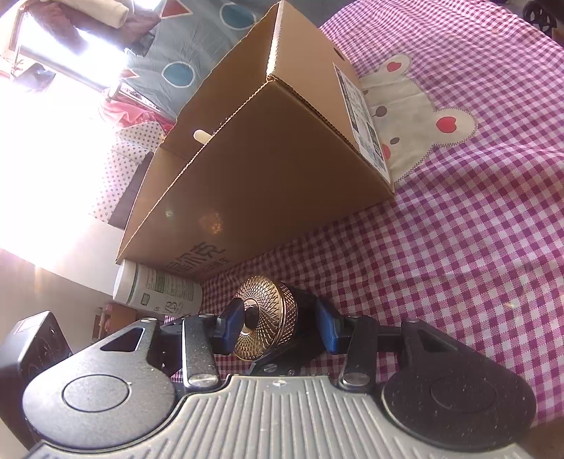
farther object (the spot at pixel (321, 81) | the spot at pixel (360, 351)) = the spot at pixel (321, 81)
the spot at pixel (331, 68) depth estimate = 160 mm
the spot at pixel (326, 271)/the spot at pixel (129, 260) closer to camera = the spot at pixel (326, 271)
